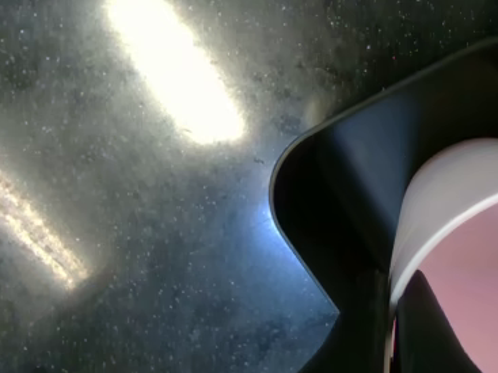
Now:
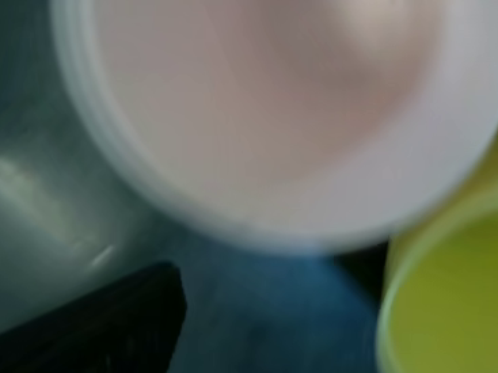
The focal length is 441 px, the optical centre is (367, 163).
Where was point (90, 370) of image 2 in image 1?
on the gripper
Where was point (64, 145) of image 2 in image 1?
[152, 278]
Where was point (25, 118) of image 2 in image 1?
[118, 247]
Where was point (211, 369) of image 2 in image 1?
out of view
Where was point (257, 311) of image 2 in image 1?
out of view
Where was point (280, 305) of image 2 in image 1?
out of view
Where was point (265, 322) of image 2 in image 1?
out of view
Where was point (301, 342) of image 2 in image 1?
out of view
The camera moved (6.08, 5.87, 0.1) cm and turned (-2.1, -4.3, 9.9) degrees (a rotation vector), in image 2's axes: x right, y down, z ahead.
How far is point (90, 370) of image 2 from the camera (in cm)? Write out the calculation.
In image 1: it moves with the camera, so can't triangulate
Depth by eye ≈ 6.8 cm
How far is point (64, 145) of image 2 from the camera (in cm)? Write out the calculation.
In image 1: (152, 278)
Lens distortion: small
Corrected for the turn = (152, 278) rotated by (2.1, 4.3, -9.9) degrees = (214, 289)
Shift in x = 214 - 64 = 150 px
Pixels from centre = 214 - 367 = -153 px
Depth = (focal length · move right - pixels from centre · move ahead) / shift = (441 · 6.08 - (-153) · 0.1) / 150 = (2681.28 - (-15.3)) / 150 = 2696.58 / 150 = 18.0 cm
